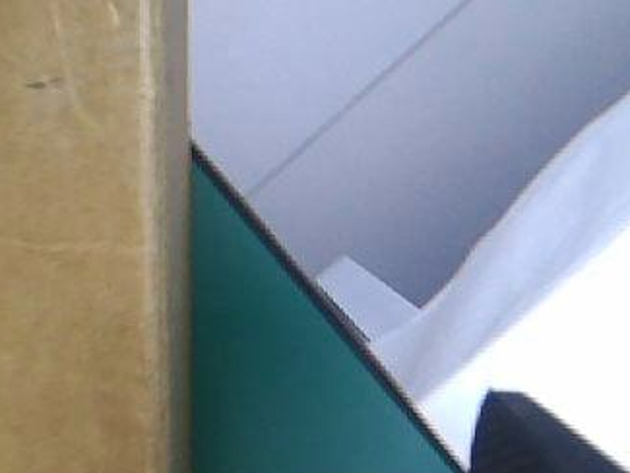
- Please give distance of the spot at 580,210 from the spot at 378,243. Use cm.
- 60.3cm
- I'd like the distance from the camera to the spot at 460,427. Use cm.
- 33.5cm
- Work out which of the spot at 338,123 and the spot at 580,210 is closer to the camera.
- the spot at 580,210
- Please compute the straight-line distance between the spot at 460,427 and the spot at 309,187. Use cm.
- 66.6cm
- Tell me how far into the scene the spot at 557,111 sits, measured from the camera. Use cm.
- 100.0cm
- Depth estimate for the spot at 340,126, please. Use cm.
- 98.4cm
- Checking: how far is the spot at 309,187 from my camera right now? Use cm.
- 98.8cm
